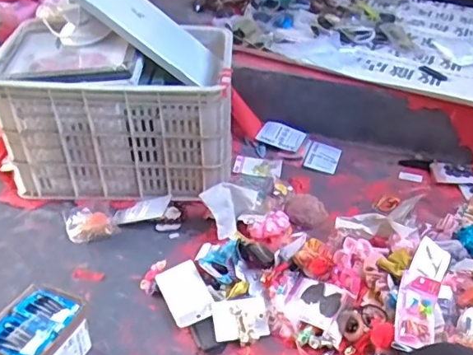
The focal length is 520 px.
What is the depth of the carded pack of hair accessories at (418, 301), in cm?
97.9
